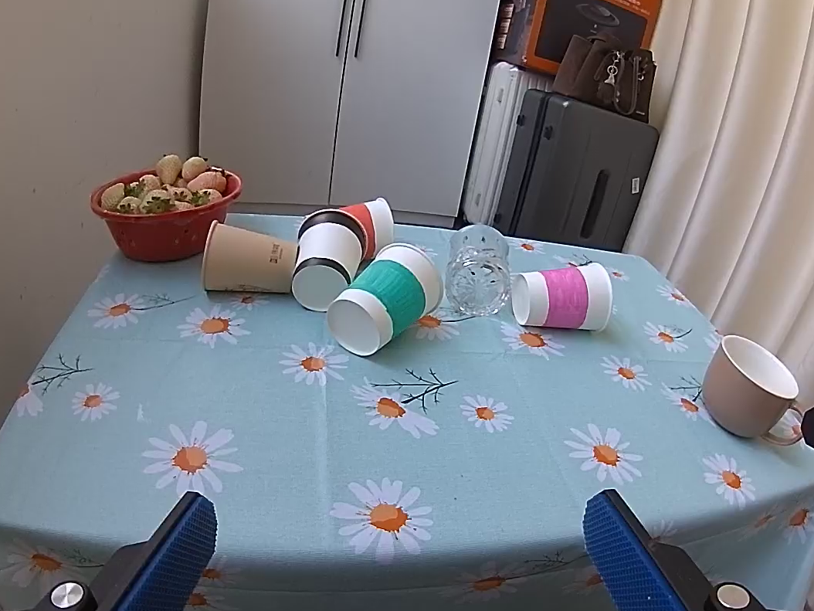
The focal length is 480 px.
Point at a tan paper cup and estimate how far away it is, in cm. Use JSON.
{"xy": [239, 259], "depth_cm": 42.2}
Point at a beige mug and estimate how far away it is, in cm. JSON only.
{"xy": [750, 388], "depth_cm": 35.4}
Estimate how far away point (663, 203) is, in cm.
122.5
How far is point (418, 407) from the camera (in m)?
0.37
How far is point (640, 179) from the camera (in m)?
1.27
